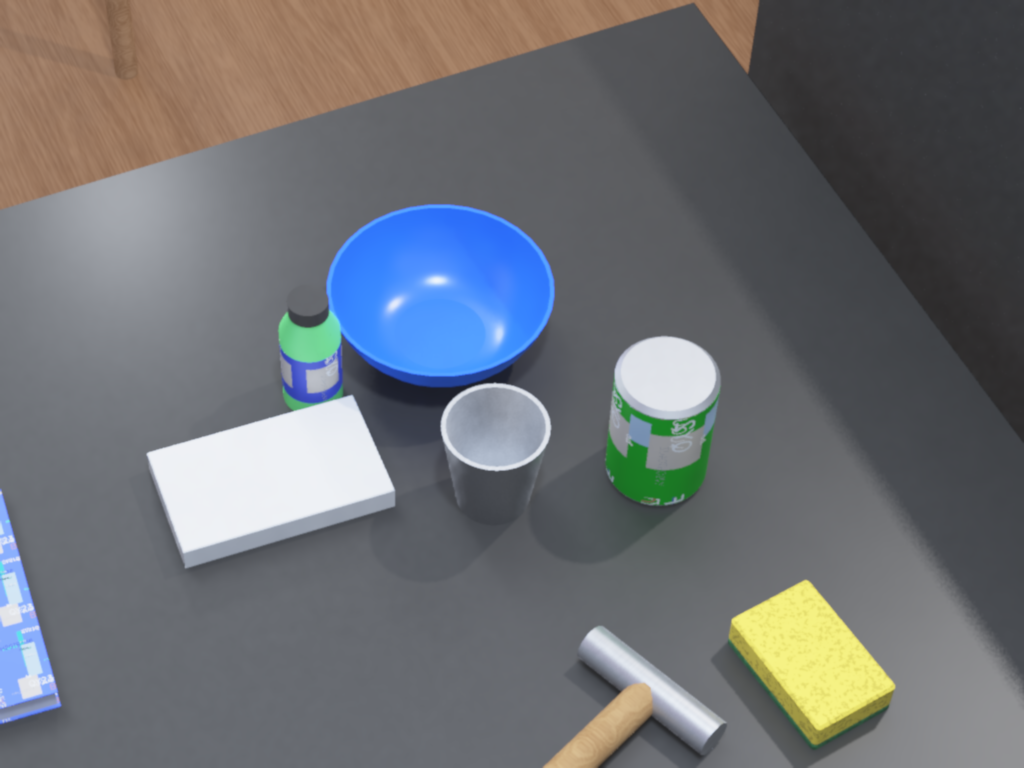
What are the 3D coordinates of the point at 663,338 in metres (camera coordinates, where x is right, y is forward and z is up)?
(0.107, 1.613, 0.032)

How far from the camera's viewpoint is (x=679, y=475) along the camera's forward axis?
162.7 cm

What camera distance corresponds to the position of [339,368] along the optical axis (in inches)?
66.10

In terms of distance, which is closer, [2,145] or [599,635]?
[599,635]

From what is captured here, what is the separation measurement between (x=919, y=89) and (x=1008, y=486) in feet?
1.152

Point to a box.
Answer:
(270,480)

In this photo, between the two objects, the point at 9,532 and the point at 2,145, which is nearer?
the point at 9,532

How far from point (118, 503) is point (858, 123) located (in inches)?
28.48

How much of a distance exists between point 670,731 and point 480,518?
21.1 centimetres

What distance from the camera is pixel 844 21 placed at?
6.289 ft

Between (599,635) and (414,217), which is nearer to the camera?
(599,635)

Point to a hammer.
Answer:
(634, 705)

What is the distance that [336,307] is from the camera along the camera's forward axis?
5.595 ft

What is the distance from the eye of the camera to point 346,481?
163.7 cm

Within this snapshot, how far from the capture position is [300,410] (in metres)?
1.676

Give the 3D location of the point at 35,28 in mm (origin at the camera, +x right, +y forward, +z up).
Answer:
(-587, 2820, 438)

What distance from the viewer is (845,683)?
1534 millimetres

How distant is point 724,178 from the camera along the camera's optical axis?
6.119 ft

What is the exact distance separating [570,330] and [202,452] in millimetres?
303
